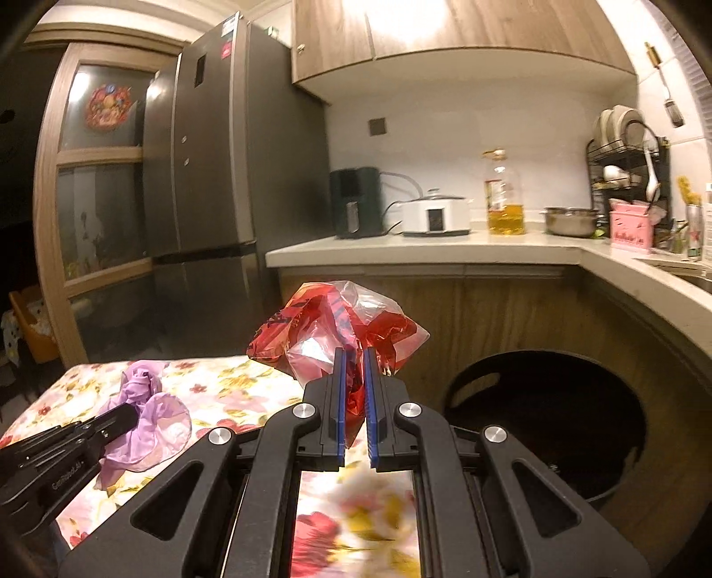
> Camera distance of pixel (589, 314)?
50.8 centimetres.
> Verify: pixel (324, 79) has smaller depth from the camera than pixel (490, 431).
No.
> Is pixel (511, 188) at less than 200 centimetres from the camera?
Yes.
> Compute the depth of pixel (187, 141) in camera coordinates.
77.6 centimetres.
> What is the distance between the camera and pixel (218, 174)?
75.7 centimetres.
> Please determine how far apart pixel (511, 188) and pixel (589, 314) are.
57.2 centimetres.
